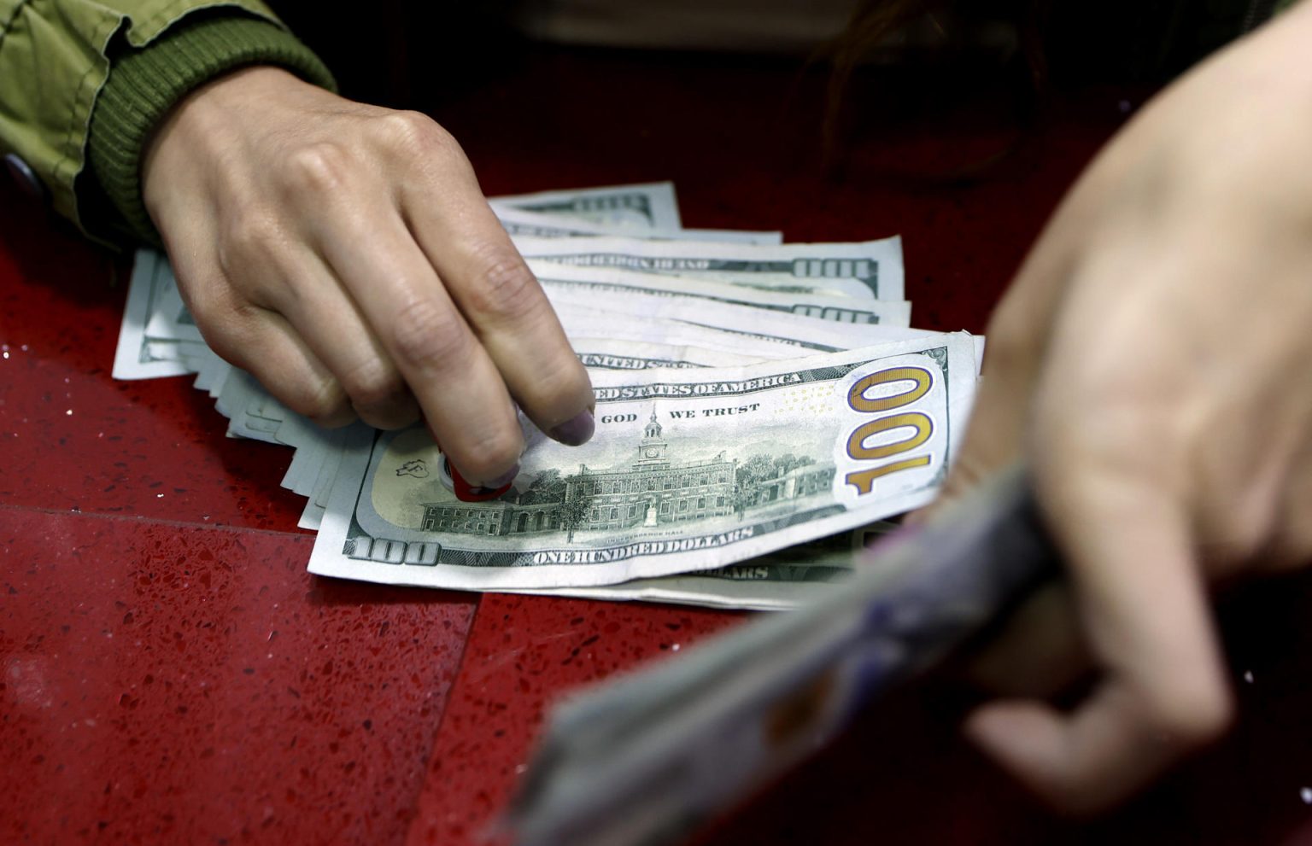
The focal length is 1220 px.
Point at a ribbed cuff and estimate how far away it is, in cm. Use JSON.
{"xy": [166, 87], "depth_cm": 30.5}
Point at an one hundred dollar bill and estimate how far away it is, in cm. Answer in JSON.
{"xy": [667, 475], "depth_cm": 28.7}
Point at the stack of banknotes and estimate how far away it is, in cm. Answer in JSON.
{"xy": [678, 413], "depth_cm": 29.7}
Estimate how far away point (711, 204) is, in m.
0.378
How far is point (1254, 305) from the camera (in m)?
0.202
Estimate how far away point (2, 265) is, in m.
0.365
